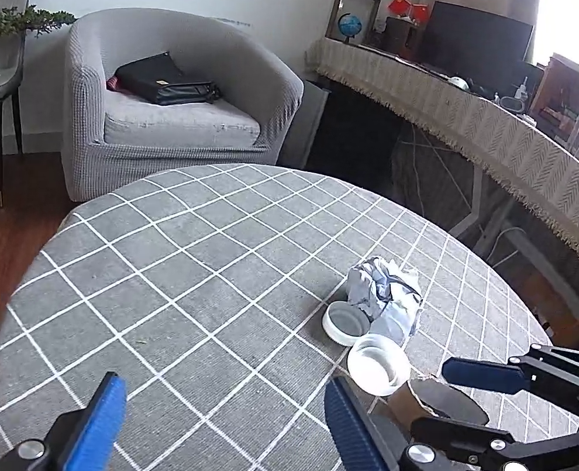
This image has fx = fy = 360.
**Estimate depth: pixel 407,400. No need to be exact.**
Approximately 0.18 m.

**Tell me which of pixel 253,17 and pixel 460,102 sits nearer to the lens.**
Pixel 460,102.

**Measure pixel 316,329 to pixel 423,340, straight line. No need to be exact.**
Approximately 0.09 m.

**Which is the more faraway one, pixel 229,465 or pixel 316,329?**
Pixel 316,329.

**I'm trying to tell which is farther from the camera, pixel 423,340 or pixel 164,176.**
Pixel 164,176.

